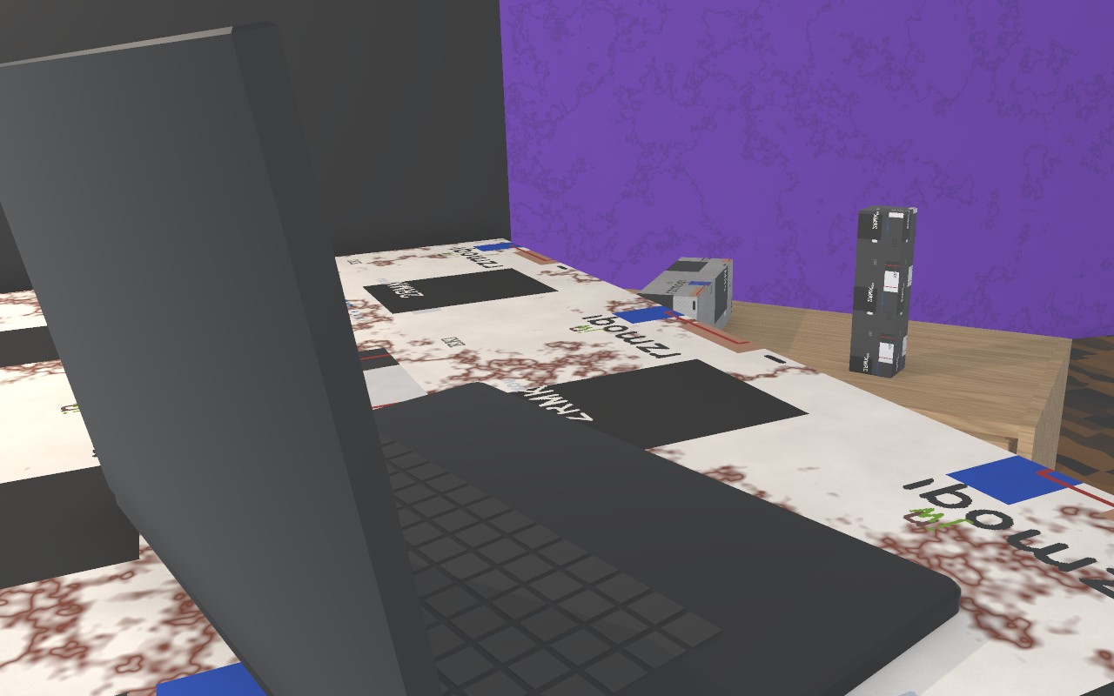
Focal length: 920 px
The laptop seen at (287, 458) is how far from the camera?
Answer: 20.4 centimeters.
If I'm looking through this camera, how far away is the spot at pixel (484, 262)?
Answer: 107.2 centimeters.
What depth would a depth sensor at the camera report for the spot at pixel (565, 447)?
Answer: 50.9 centimeters.
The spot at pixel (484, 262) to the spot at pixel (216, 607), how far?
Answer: 75.0 centimeters.
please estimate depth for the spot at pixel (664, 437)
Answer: 55.0 centimeters.
